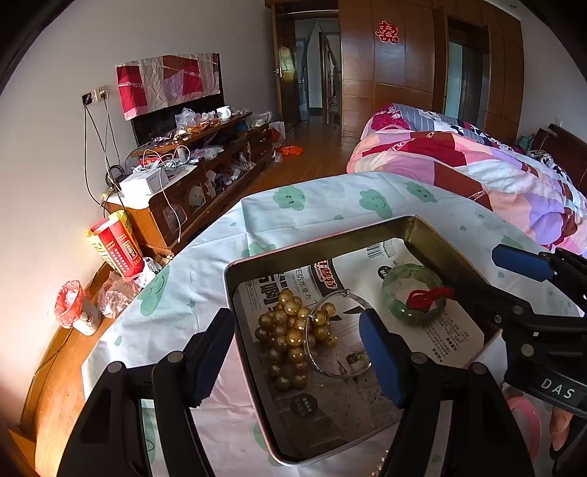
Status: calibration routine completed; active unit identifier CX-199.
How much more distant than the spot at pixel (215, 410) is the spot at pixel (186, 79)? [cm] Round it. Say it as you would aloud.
ninety-one centimetres

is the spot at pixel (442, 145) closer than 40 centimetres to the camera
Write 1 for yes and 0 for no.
0

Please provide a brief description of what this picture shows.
Black robotic grippers are positioned around a tray holding beads and bracelets on a cloth-covered table, with a bed and a low wooden cabinet in the room behind.

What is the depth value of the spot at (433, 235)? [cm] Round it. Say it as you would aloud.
nineteen centimetres

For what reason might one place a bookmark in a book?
A bookmark allows a reader to return easily to the page at which reading stopped.

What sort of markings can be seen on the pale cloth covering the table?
Green printed motifs

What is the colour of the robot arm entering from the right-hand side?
Black

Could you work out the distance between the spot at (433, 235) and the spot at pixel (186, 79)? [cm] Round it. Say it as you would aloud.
one hundred sixty-five centimetres

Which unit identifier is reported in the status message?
The reported unit identifier is CX-199.

